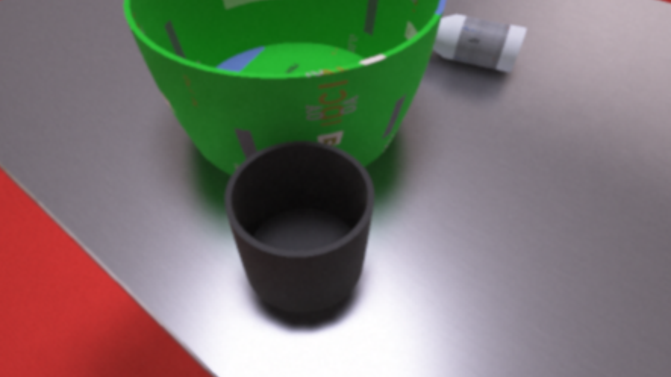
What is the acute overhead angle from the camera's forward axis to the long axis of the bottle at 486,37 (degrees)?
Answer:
~70°
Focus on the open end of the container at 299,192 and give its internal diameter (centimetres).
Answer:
~8.4 centimeters
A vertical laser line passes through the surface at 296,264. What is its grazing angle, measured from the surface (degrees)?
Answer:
~1°
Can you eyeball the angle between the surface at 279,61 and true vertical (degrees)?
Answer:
~90°
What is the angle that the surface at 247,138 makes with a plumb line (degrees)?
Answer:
~8°
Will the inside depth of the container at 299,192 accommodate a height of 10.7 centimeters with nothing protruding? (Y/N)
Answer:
N
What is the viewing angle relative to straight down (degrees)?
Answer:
~40°
